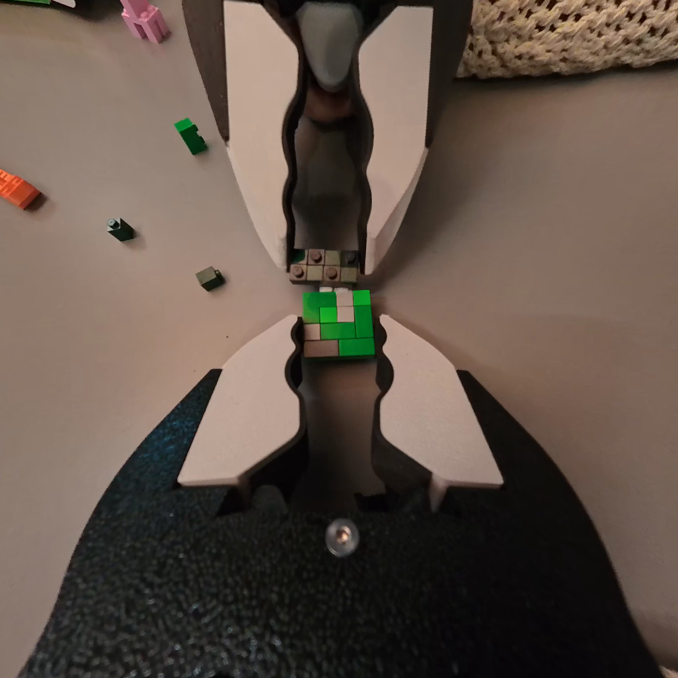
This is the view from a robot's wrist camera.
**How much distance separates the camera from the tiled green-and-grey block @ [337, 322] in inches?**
5.2 inches

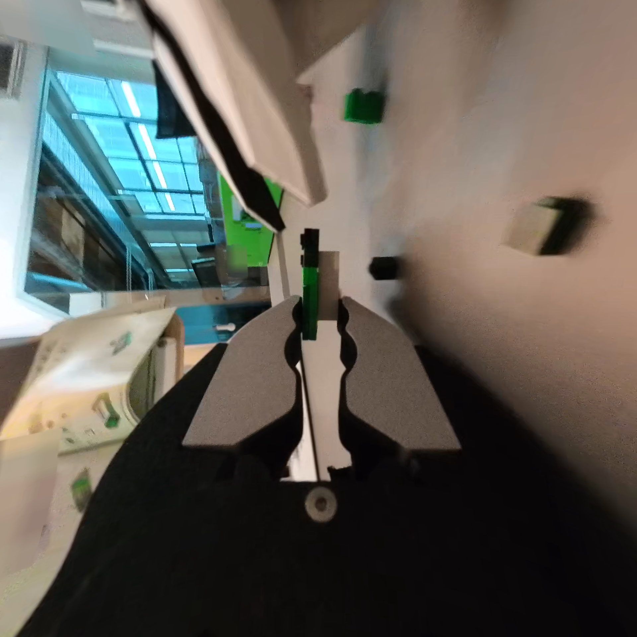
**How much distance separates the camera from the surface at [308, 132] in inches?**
2.9 inches

